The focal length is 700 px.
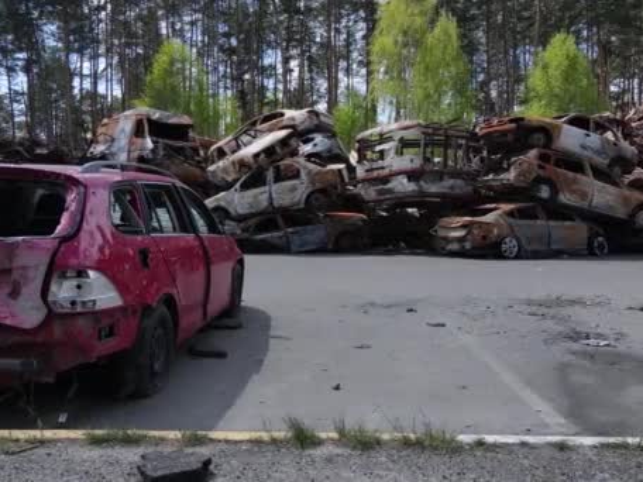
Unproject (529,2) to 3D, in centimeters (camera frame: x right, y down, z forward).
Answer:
(1457, -1678, 4976)

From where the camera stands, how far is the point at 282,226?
1707 cm

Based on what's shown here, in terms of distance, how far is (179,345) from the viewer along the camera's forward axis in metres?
5.79

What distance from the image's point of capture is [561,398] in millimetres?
5131

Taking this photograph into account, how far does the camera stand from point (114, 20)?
169 feet

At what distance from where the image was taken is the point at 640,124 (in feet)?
78.2

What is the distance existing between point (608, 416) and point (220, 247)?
3.72 meters

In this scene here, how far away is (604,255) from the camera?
57.8 feet

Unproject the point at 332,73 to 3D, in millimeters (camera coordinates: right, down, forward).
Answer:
(726, -11757, 49059)

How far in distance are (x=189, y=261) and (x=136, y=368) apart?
1.27m

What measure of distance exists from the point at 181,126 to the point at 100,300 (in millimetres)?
16271

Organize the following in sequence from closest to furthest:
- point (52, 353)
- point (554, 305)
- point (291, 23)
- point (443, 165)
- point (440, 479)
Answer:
point (440, 479) → point (52, 353) → point (554, 305) → point (443, 165) → point (291, 23)

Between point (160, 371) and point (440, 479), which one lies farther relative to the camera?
point (160, 371)

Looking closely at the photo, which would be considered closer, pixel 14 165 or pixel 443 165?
pixel 14 165

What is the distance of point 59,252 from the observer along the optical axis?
158 inches

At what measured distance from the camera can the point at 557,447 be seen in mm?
3785

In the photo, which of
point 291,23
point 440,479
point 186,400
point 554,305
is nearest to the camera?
point 440,479

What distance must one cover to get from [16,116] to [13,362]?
198ft

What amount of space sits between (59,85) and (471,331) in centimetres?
5265

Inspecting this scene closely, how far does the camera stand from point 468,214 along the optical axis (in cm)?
1714

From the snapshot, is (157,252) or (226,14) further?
(226,14)

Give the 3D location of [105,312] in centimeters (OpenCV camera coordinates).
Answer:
(-131, 43, 415)

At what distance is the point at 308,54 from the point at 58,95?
20558mm
